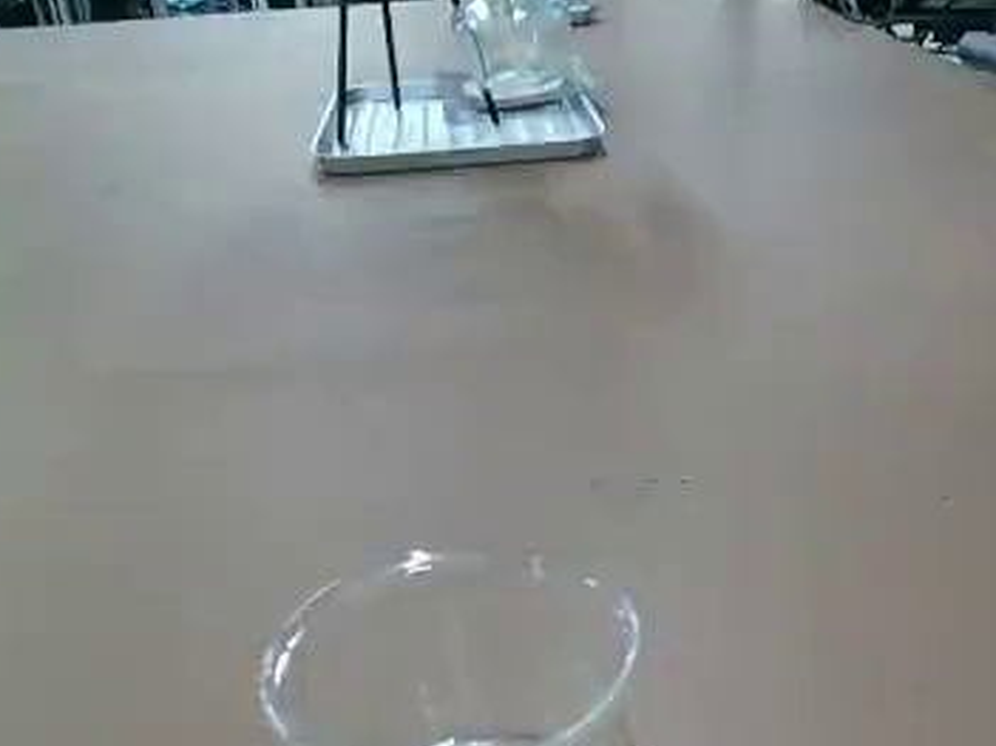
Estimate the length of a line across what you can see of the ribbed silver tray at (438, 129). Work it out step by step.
True size: about 20.2 cm
Edge pixels: (317, 132), (597, 110)
Apparent size = sqrt((597 - 317)^2 + (132 - 110)^2) = 281 px
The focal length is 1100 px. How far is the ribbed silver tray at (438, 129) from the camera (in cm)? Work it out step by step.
Distance from the camera = focal length * true size / apparent size = 1100 * 20.2 / 281 = 79.1 cm
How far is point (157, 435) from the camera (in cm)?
39.9
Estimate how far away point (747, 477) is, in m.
0.357
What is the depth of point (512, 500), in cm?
35.0
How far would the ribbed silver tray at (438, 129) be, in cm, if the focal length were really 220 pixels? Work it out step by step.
Distance from the camera = focal length * true size / apparent size = 220 * 20.2 / 281 = 15.8 cm
